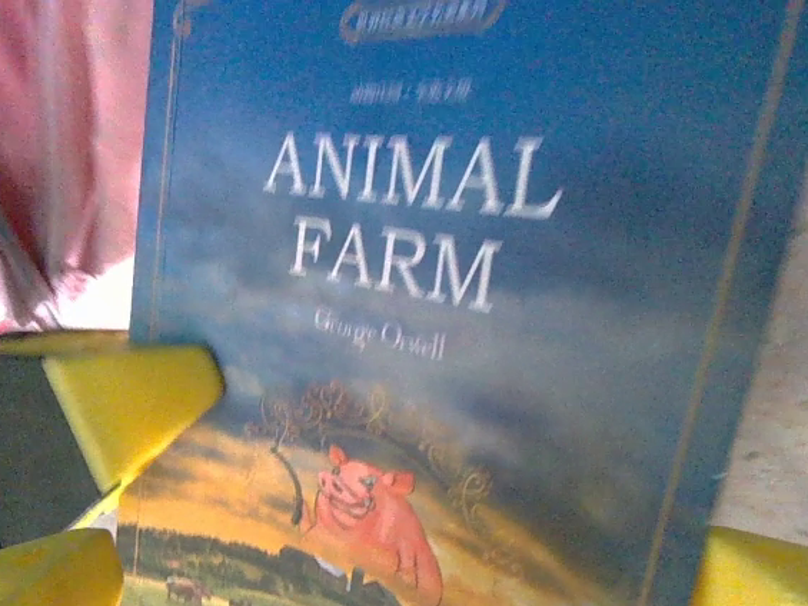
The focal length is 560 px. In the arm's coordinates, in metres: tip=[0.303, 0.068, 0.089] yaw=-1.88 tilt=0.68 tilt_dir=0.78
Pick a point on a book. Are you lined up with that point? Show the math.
Book: pixel (468, 239)
Where the gripper would land if lowered vertically: (467, 503)
Offset right in the image ≈ -0.001 m
Offset up in the image ≈ 0.052 m
Image right, in the arm's axes = (cos(yaw), sin(yaw)) = (cos(-1.88), sin(-1.88)) = (-0.304, -0.953)
Image up, in the arm's axes = (-sin(yaw), cos(yaw)) = (0.953, -0.304)
Move = offset right × image right + offset up × image up = -0.001 × (-0.304, -0.953) + 0.052 × (0.953, -0.304) = (0.050, -0.015) m
New position = tip + move = (0.303, 0.068) + (0.050, -0.015) = (0.353, 0.053) m
Distance to move = √(0.050² + (-0.015)²) = 0.052 m
Lined up (within 0.02 m)? 0.052 ≥ 0.02, so no
